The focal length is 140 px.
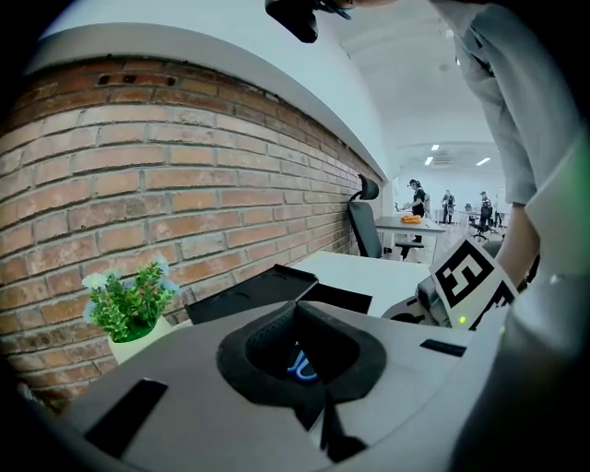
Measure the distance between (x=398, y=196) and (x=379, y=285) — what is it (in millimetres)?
4651

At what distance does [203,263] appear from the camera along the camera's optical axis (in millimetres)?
332

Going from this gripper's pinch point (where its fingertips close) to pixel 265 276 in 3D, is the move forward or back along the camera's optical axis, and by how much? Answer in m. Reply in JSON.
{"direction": "forward", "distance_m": 0.234}

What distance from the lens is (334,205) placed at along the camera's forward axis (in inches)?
34.78

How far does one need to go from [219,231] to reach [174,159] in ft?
0.735

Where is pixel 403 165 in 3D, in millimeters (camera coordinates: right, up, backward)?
(3251, 2095, -3269)

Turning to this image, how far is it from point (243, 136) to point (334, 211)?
68.2 centimetres

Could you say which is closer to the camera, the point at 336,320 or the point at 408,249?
the point at 336,320

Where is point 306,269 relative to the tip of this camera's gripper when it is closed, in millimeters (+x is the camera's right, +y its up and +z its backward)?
(42, -89, -455)

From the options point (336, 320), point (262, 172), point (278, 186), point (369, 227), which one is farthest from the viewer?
point (369, 227)

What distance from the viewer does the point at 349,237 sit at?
45.06 inches

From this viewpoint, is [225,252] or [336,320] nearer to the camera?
[336,320]

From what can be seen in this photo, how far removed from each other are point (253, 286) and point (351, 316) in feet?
0.867

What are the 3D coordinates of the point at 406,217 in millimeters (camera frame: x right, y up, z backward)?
(1569, 259, -1640)

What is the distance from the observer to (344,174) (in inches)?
39.37

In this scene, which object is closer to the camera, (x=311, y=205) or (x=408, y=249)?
(x=311, y=205)

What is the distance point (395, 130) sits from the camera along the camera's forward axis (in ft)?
7.373

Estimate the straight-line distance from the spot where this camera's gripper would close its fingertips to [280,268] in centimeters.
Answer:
26.9

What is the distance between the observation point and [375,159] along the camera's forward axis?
4.301 ft

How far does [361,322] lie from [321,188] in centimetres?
76.3

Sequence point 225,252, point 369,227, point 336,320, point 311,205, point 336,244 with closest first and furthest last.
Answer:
point 336,320 < point 225,252 < point 311,205 < point 336,244 < point 369,227

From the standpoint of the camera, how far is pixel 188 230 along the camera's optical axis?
0.301 m

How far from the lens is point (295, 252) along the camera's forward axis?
61.9 centimetres

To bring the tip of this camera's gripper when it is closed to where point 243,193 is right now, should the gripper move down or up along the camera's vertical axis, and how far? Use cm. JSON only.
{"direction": "up", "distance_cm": 18.6}

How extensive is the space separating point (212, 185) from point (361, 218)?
3.130 feet

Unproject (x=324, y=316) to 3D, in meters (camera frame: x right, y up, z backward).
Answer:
(0.020, -0.052, -0.081)

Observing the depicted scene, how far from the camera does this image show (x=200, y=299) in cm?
32.5
